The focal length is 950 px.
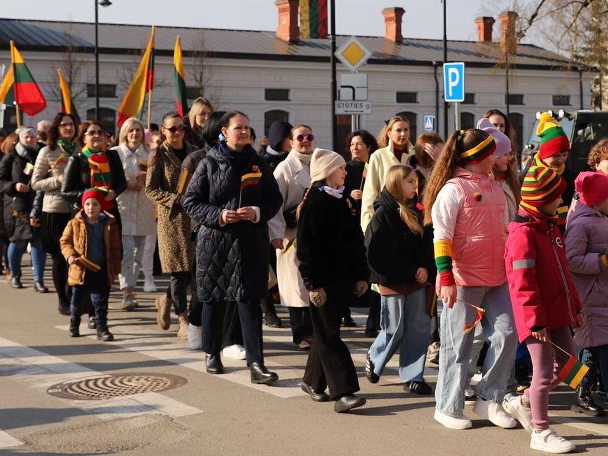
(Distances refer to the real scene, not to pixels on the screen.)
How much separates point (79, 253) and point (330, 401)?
3455 millimetres

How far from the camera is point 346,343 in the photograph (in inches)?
351

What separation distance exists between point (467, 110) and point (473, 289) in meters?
46.9

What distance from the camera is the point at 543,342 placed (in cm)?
551

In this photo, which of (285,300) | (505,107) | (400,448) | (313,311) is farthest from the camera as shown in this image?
(505,107)

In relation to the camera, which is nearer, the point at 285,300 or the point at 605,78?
the point at 285,300

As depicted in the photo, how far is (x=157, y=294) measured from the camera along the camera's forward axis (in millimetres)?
11832

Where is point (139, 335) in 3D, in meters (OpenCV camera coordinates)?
(-1.59, 1.04, 9.20)

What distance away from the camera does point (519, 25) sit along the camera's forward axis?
2480 centimetres

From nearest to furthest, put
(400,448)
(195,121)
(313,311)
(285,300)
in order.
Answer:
(400,448), (313,311), (285,300), (195,121)

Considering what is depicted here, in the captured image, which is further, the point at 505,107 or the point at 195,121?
the point at 505,107

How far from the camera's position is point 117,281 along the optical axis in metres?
13.0

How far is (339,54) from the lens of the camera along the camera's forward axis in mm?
15184

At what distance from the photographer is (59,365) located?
7.86 m

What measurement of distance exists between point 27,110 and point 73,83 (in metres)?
26.7

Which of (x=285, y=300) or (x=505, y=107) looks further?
(x=505, y=107)

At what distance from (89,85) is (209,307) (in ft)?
125

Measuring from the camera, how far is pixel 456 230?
5.80 m

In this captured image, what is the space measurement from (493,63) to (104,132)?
44311 millimetres

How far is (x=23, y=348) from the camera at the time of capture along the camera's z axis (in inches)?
337

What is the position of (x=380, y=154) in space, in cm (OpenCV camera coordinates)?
(68, -65, 839)

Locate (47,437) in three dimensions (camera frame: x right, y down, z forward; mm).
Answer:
(-1568, 1281, 5822)

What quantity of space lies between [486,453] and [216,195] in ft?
9.92
